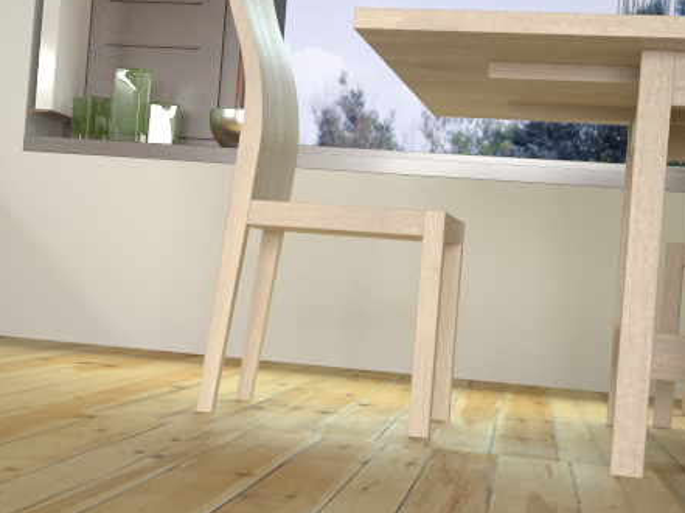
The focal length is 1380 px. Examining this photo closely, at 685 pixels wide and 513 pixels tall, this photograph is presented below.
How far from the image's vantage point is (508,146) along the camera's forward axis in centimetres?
487

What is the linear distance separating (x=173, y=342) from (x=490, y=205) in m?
1.13

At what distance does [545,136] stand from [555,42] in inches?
98.7

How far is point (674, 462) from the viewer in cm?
264

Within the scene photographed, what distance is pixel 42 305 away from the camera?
463 cm

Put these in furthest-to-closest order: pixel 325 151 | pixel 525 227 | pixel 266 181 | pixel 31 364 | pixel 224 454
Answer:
pixel 325 151, pixel 525 227, pixel 31 364, pixel 266 181, pixel 224 454

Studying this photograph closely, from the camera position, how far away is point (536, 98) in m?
3.07

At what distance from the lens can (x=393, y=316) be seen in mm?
4473

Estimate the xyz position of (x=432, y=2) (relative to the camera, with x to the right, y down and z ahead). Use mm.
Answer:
(315, -898, 4913)

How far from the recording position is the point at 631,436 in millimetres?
2363

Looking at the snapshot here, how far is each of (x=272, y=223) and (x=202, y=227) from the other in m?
1.82

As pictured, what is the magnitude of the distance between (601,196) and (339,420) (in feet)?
5.98

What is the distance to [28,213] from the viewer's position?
464 cm

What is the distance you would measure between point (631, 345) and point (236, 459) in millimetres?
704

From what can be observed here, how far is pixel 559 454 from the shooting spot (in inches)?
102

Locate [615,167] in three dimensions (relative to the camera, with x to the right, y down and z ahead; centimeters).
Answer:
(93, -30, 479)

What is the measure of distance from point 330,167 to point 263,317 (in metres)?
1.48

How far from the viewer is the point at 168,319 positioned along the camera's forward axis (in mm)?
4567

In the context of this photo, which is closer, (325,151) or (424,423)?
(424,423)

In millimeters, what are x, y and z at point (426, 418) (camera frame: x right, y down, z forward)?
(160, 313, 2678)

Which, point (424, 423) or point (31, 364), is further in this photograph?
point (31, 364)

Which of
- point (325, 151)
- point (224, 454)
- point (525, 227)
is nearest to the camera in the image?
point (224, 454)

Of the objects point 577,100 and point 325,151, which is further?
point 325,151
